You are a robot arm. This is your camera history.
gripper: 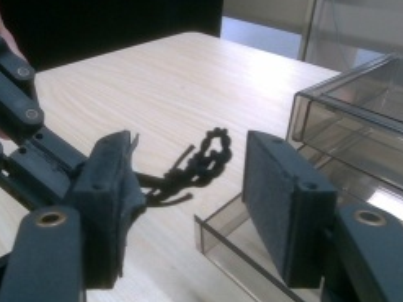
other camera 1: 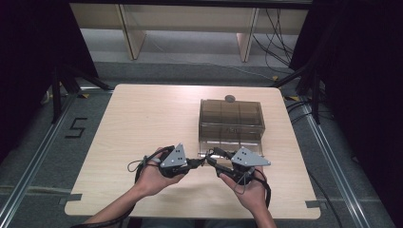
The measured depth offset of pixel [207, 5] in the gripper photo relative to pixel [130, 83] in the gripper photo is 87.4 cm.
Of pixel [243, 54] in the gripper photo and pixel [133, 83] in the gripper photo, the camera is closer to pixel [133, 83] in the gripper photo.
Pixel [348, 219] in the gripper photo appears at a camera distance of 7.0 cm.
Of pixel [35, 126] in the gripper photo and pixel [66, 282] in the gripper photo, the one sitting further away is pixel [35, 126] in the gripper photo.
